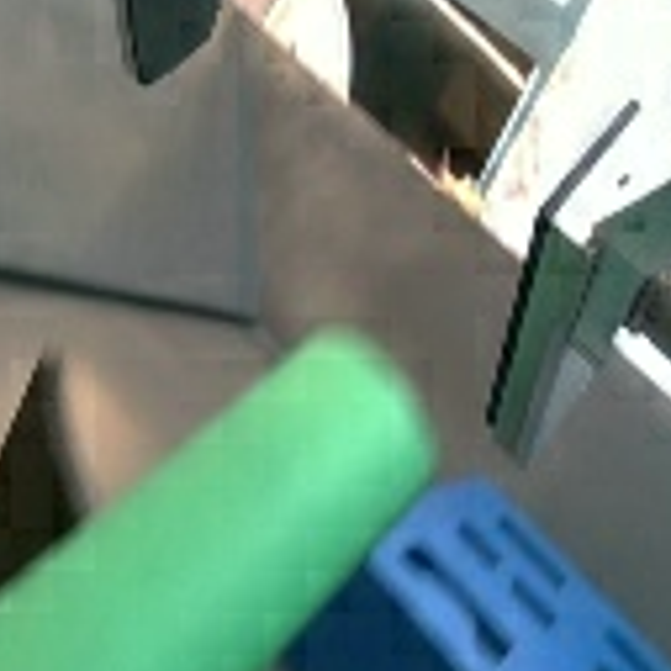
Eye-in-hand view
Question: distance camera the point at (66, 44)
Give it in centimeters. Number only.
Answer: 47.8

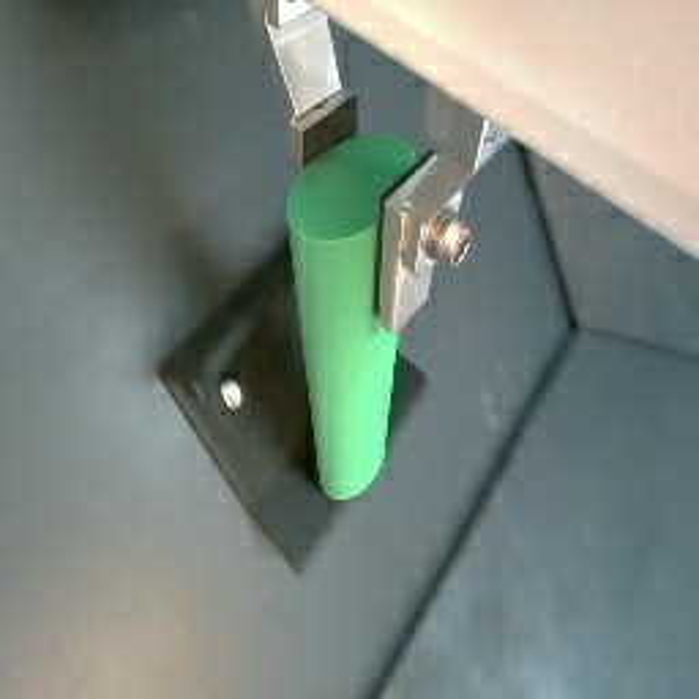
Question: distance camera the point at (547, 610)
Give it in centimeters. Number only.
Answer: 31.8

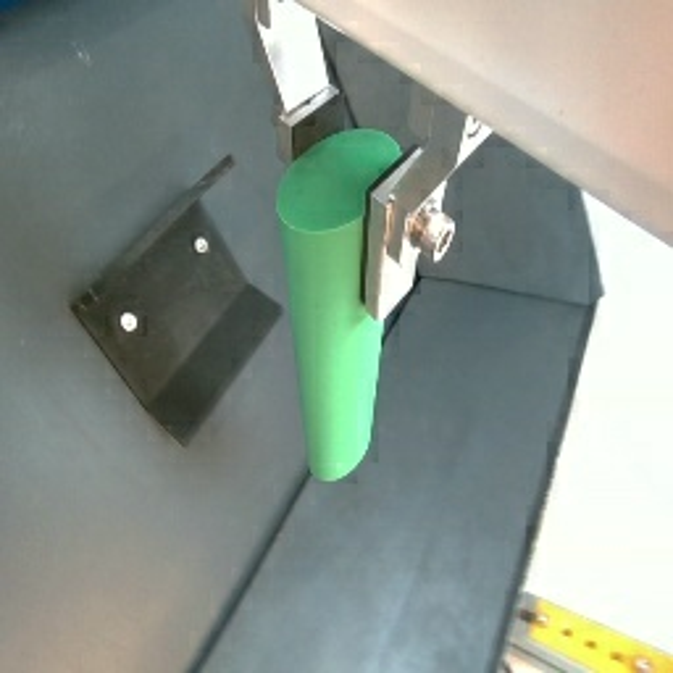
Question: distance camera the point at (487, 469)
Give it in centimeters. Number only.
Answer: 42.7

